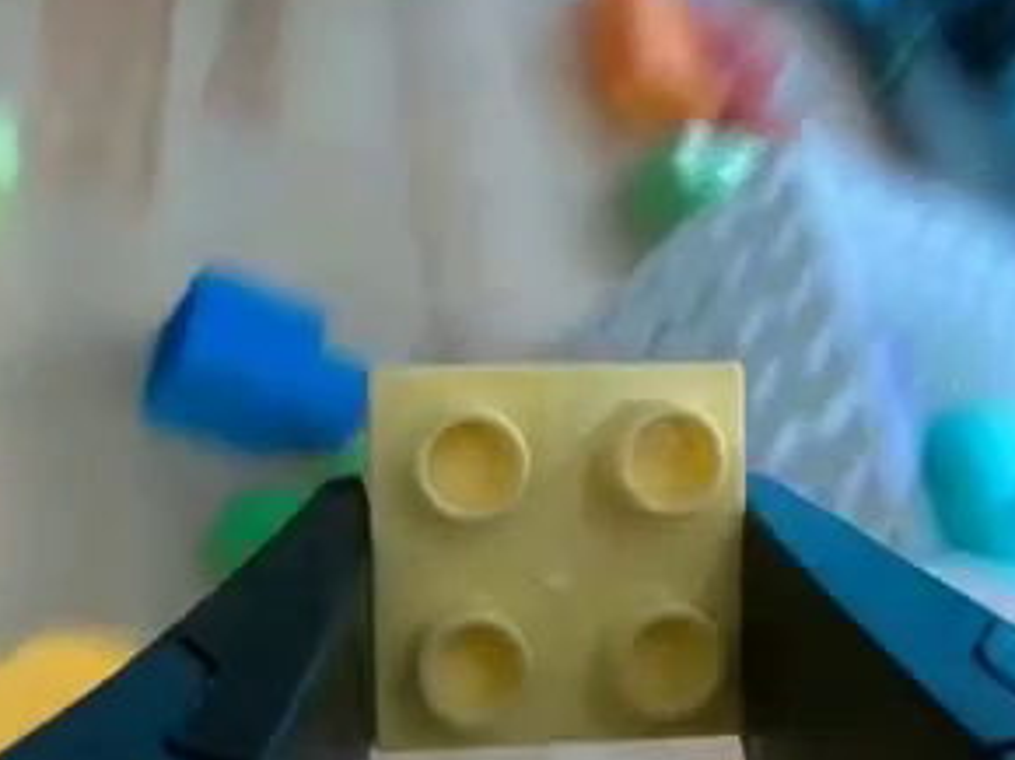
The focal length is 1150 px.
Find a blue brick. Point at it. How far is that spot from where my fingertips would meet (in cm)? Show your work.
Where the fingertips would meet: at (574, 544), depth ≈ 10.9 cm
Blue brick: at (250, 387), depth ≈ 30.1 cm
Ahead = object depth − fingertip depth = 30.1 − 10.9 = 19.2 cm
Right of the fingertips ≈ -6.7 cm
Down from the fingertips ≈ -0.9 cm
Straight-line distance = √(ahead² + right² + down²) = √(19.2² + (-6.7)² + (-0.9)²) = 20.4 cm
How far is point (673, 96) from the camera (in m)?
0.53
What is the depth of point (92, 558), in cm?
28.3
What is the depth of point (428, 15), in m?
0.49
